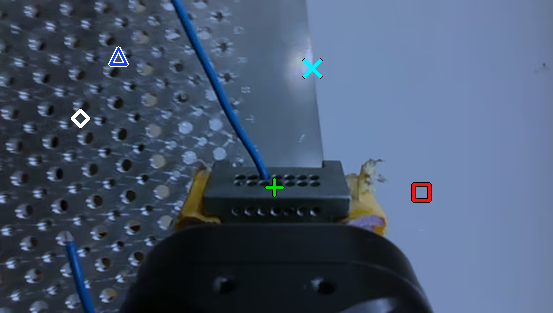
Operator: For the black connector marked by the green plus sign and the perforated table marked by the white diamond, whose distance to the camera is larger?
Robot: perforated table
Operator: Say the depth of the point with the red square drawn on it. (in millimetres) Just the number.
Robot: 293
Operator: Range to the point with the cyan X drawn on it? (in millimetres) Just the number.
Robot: 276
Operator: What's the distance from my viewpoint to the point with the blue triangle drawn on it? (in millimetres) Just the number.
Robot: 250
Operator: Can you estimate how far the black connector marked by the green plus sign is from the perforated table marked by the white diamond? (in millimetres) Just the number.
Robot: 180
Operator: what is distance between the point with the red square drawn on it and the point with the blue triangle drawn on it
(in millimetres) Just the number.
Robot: 233
